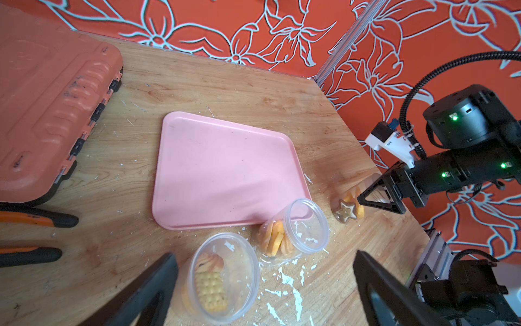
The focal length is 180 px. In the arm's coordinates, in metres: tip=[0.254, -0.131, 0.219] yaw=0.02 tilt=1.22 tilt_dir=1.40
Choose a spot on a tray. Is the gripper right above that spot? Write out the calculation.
Tray: at (230, 177)
Spot straight below the gripper: (204, 292)
Error right in the image ≈ 0.028 m
Error up in the image ≈ 0.180 m
Image right, in the arm's axes = (cos(yaw), sin(yaw)) = (cos(0.02), sin(0.02)) = (1.000, 0.020)
Image up, in the arm's axes = (-sin(yaw), cos(yaw)) = (-0.020, 1.000)
Move = error right × image right + error up × image up = 0.028 × (1.000, 0.020) + 0.180 × (-0.020, 1.000) = (0.024, 0.181) m
New position = tip + move = (0.254, -0.131) + (0.024, 0.181) = (0.278, 0.050) m
Length of the move = √(0.024² + 0.181²) = 0.183 m
Lined up (within 0.02 m)? 0.183 ≥ 0.02, so no
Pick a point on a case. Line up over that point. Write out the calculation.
Case: at (62, 69)
Spot straight below the gripper: (204, 292)
Error right in the image ≈ -0.244 m
Error up in the image ≈ 0.229 m
Image right, in the arm's axes = (cos(yaw), sin(yaw)) = (cos(0.02), sin(0.02)) = (1.000, 0.020)
Image up, in the arm's axes = (-sin(yaw), cos(yaw)) = (-0.020, 1.000)
Move = error right × image right + error up × image up = -0.244 × (1.000, 0.020) + 0.229 × (-0.020, 1.000) = (-0.249, 0.224) m
New position = tip + move = (0.254, -0.131) + (-0.249, 0.224) = (0.005, 0.093) m
Length of the move = √((-0.249)² + 0.224²) = 0.335 m
Lined up before the move (within 0.02 m)? 0.335 ≥ 0.02, so no
